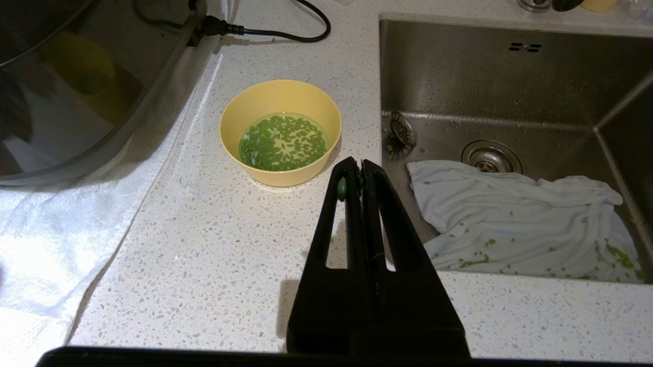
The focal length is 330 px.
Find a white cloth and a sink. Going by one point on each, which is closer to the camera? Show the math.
White cloth: at (520, 225), depth ≈ 42.8 cm
Sink: at (510, 92), depth ≈ 51.1 cm
Comparison: 42.8 < 51.1
Closer to the camera: white cloth
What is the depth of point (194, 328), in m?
0.250
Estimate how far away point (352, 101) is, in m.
0.373
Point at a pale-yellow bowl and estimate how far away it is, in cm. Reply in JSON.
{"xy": [280, 132], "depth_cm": 33.2}
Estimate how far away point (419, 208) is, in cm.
47.1
